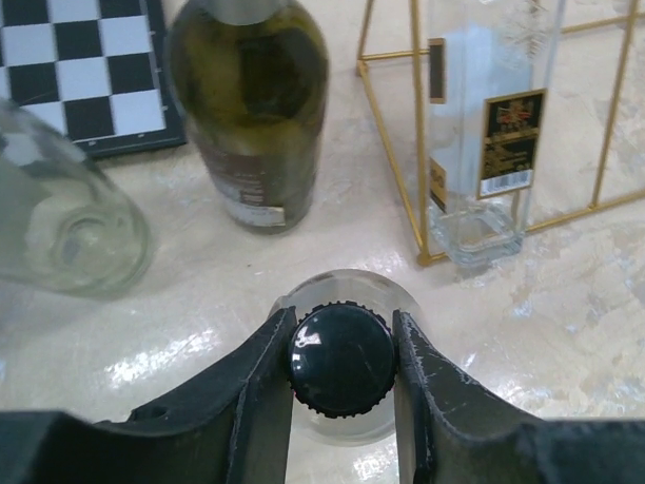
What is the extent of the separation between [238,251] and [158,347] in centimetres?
9.3

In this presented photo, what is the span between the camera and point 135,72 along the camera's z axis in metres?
0.381

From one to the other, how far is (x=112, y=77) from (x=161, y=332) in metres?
0.207

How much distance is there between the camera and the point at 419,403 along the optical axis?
75mm

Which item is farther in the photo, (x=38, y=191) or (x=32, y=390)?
(x=32, y=390)

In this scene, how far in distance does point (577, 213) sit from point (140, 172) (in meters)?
0.383

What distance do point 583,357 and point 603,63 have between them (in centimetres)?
30.3

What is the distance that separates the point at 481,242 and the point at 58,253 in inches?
10.92

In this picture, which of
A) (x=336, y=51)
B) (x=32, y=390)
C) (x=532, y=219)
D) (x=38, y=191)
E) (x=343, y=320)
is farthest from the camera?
(x=336, y=51)

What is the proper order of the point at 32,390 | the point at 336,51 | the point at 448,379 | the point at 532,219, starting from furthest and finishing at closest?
1. the point at 336,51
2. the point at 532,219
3. the point at 32,390
4. the point at 448,379

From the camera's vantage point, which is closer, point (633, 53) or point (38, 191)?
point (38, 191)

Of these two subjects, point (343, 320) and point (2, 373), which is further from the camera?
point (2, 373)

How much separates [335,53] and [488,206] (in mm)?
214

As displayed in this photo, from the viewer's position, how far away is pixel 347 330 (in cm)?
11.3

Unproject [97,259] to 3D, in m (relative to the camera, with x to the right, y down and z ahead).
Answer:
(-0.138, 0.011, 0.294)

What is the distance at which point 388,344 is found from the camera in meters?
0.111

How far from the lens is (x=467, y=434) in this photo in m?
0.031

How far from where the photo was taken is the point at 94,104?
0.372 m

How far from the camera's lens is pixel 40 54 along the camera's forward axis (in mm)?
379

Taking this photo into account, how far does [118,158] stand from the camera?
383 millimetres

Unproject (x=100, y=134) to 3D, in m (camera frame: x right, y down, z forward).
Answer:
(-0.170, -0.083, 0.367)

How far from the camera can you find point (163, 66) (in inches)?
15.13

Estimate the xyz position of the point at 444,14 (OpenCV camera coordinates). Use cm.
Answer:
(7.2, -13.5, 26.1)
